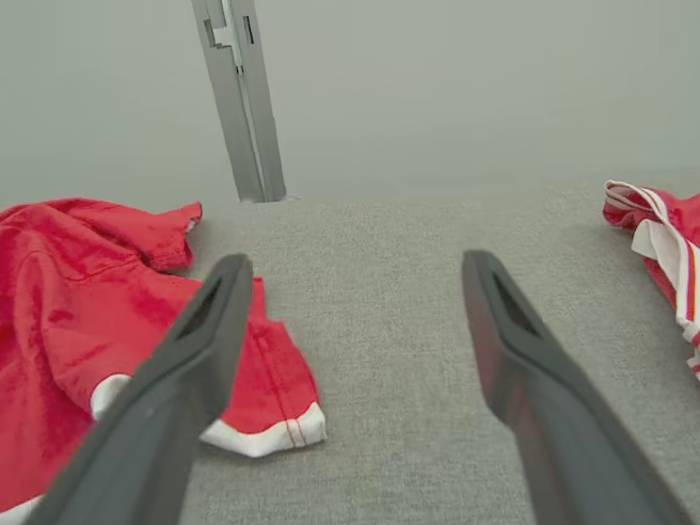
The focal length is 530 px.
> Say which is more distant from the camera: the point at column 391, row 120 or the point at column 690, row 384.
The point at column 391, row 120.
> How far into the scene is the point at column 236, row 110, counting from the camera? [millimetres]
Roughly 738 mm.
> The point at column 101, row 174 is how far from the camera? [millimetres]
Roughly 795 mm.
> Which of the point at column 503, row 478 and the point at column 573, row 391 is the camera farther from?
The point at column 503, row 478.
